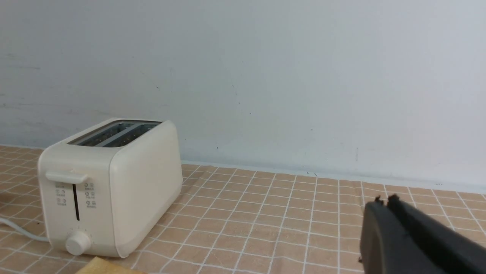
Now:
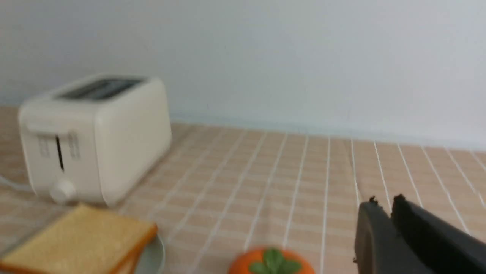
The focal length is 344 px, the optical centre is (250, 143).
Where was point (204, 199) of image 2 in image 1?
[215, 249]
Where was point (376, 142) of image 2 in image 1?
[385, 184]
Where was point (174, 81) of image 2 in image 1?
[185, 125]
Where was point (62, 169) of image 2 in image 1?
[78, 219]
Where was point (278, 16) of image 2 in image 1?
[286, 65]
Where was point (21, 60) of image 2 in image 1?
[38, 106]
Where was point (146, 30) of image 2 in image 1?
[159, 78]
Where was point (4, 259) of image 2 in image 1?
out of view
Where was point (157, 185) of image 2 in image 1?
[168, 234]
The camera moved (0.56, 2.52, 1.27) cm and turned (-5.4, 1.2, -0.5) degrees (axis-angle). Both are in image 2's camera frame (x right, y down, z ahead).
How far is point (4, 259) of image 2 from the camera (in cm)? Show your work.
Same point in image 1: out of view, so can't triangulate
Depth by eye ≈ 35.8 cm
